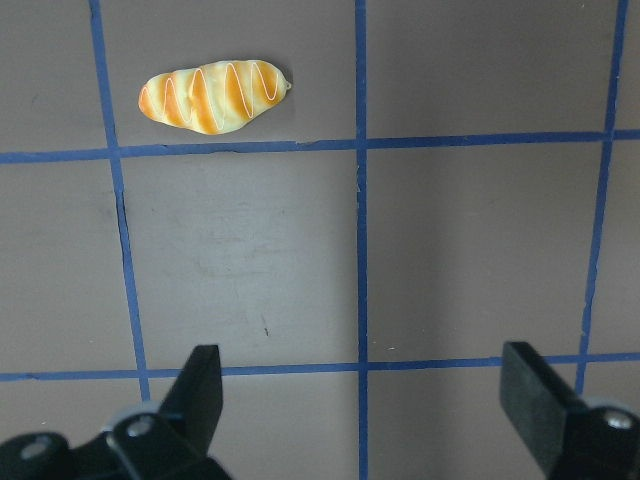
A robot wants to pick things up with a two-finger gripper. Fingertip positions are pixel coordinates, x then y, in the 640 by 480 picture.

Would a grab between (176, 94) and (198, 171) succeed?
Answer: No

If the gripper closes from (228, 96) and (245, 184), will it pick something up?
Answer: No

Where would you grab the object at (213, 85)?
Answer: [[204, 54], [227, 144]]

